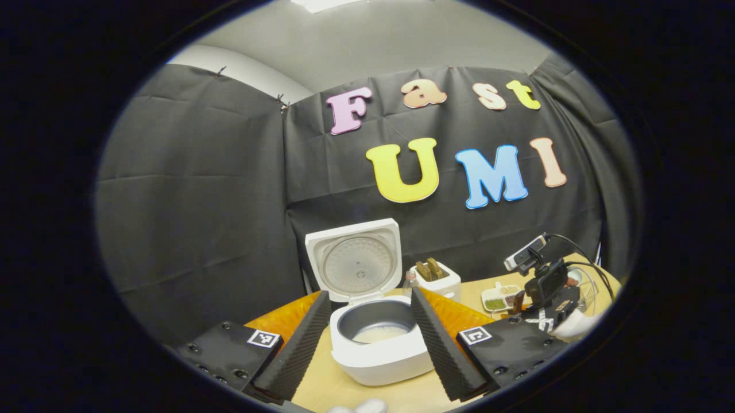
Q: Estimate the camera's range to point (362, 205). Tell me briefly.
A: Its depth is about 95.2 cm.
Q: Estimate the camera's range to point (273, 285). Tell me briefly.
A: Its depth is about 79.3 cm.
Q: Estimate the camera's range to point (225, 246). Tell me briefly.
A: Its depth is about 61.8 cm.
Q: Estimate the camera's range to point (416, 155). Tell me briefly.
A: Its depth is about 88.4 cm.
Q: Estimate the camera's range to point (281, 115). Tell me briefly.
A: Its depth is about 109.9 cm.
Q: Estimate the camera's range to point (247, 92). Tell me briefly.
A: Its depth is about 76.6 cm.
Q: does point (278, 203) exceed 50 cm in distance from the camera
Write 1 for yes and 0 for no.
A: 1
